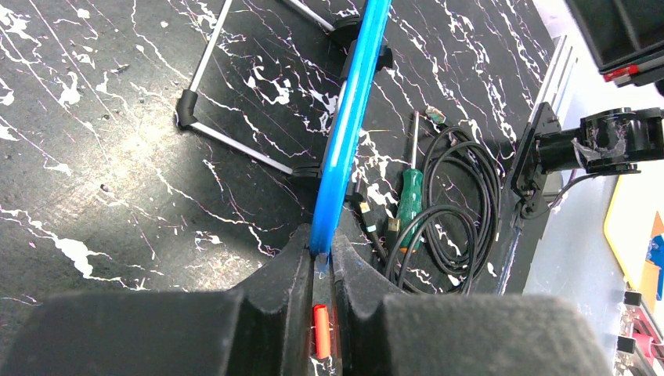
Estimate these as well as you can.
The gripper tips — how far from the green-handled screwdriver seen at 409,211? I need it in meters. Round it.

0.22 m

